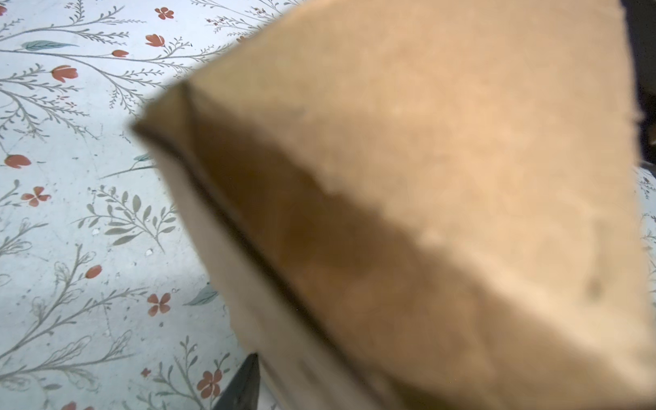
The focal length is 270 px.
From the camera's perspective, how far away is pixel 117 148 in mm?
179

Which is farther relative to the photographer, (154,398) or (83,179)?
(83,179)

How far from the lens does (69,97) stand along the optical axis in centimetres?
18.4

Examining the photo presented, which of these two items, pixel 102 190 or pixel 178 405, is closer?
pixel 178 405

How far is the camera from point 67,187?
158 mm

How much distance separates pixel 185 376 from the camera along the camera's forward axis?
0.449 ft

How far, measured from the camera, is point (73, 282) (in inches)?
5.44

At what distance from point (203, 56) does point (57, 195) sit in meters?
0.159

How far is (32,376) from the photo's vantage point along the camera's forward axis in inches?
4.61

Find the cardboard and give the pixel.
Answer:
(432, 180)

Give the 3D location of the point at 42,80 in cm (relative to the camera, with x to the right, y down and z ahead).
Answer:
(-19.9, -8.1, 18.3)

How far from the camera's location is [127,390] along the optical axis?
4.97 inches

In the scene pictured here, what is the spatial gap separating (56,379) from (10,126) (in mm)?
147

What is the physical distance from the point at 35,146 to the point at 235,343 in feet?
0.554

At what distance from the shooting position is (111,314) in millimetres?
138

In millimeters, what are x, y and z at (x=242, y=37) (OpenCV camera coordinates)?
(-87, -159, 278)

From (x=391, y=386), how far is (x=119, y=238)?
0.165 meters

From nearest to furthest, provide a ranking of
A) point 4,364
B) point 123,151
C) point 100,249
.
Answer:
1. point 4,364
2. point 100,249
3. point 123,151
